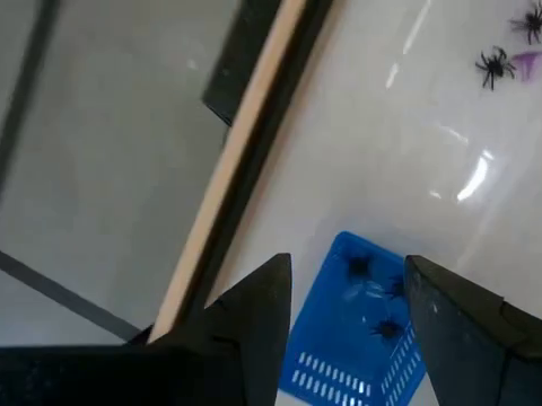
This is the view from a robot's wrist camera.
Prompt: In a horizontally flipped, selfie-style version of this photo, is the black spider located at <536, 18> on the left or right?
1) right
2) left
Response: 2)

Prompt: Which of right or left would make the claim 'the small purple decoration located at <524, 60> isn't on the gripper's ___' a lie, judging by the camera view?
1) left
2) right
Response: 2)

